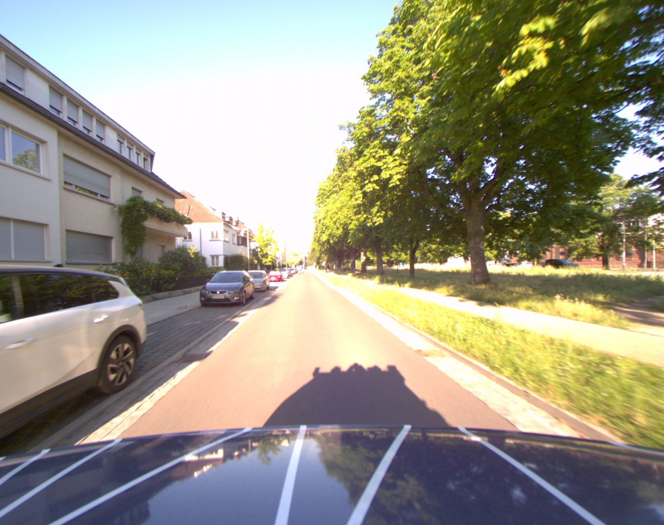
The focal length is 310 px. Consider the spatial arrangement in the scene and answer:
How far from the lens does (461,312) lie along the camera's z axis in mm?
8545

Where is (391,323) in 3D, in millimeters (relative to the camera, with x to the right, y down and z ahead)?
(1485, 1568, 8064)

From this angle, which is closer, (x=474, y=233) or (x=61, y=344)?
(x=61, y=344)

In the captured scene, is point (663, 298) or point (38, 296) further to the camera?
point (663, 298)

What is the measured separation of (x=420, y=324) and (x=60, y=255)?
44.3 feet

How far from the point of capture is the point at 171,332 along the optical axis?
7722 millimetres

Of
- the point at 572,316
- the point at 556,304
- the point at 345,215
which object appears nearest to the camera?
the point at 572,316

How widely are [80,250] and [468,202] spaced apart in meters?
17.9

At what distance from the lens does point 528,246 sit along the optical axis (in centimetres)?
4821

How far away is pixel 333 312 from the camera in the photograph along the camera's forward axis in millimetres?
9547

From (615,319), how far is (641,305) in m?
2.13

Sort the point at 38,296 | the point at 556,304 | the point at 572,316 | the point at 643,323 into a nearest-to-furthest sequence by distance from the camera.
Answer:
the point at 38,296, the point at 643,323, the point at 572,316, the point at 556,304

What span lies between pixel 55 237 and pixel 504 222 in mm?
19799

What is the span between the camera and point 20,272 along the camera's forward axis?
9375mm

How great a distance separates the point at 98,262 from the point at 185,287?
4.68 meters

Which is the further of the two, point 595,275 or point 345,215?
point 345,215

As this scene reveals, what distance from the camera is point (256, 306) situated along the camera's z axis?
1307cm

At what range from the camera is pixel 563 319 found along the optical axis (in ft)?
23.8

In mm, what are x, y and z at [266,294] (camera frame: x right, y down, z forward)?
(-4102, 1981, 18585)

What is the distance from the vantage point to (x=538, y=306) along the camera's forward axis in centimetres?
873

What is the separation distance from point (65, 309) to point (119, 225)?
47.9 feet

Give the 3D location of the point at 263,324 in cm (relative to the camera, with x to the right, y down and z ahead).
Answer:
(-207, 185, 892)

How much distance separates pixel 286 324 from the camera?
8777 mm
